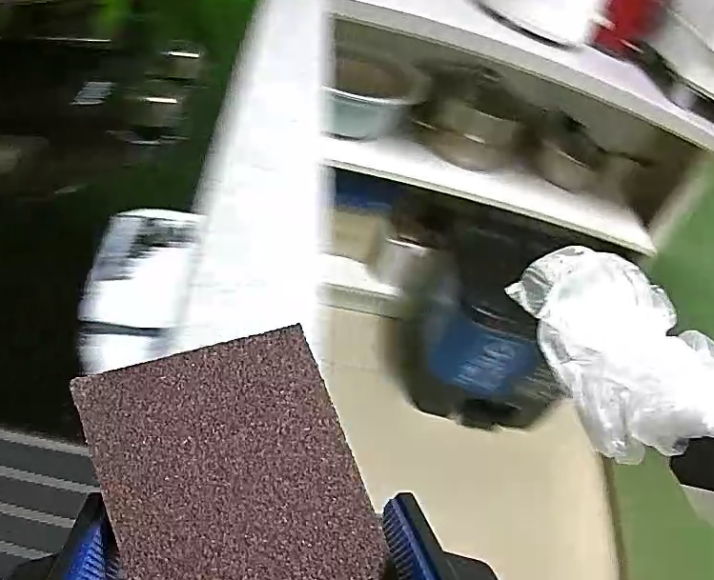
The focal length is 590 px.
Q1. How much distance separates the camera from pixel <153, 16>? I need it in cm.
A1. About 65.7 cm.

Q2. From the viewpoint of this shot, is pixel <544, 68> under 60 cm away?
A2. No.

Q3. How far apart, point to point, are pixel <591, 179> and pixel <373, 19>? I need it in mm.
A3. About 697 mm.

